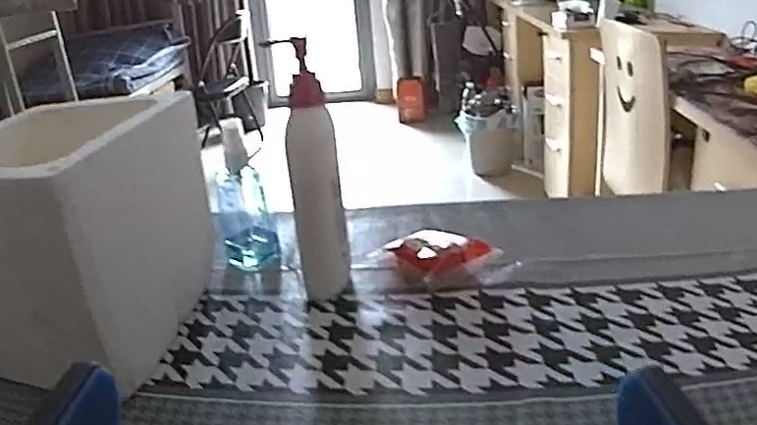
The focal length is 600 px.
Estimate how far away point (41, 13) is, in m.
1.964
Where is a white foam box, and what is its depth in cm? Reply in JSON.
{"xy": [72, 224], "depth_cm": 30.9}
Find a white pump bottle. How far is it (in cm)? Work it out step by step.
Position in the image: (318, 185)
Edge pixels: (296, 38), (330, 299)
Size in the image = sqrt((330 - 296)^2 + (299 - 38)^2) = 263 px
True size ≈ 19.8 cm
Depth = focal length * true size / size in the image = 600 * 19.8 / 263 = 45.2 cm
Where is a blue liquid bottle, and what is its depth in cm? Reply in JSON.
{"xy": [246, 216], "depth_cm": 50.9}
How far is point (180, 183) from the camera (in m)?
0.433
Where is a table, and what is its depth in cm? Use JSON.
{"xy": [463, 392], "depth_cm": 35.2}
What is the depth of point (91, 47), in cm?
347.0
